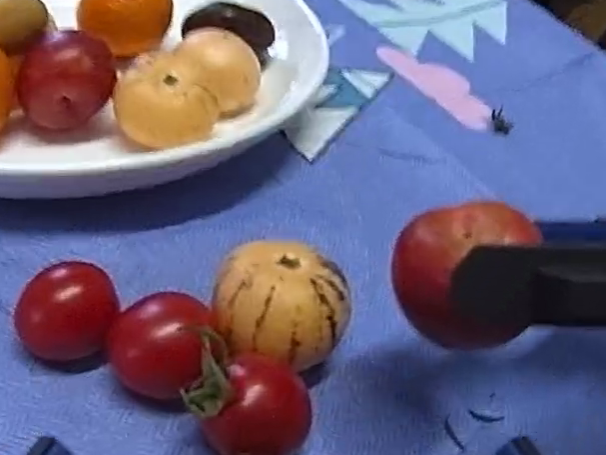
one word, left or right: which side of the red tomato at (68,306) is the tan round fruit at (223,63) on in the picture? right
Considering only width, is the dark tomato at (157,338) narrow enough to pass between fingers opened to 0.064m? yep
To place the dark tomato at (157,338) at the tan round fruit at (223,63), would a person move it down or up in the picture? up
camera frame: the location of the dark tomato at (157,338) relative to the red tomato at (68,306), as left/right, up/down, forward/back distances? right 0.026m; down 0.008m; back 0.003m
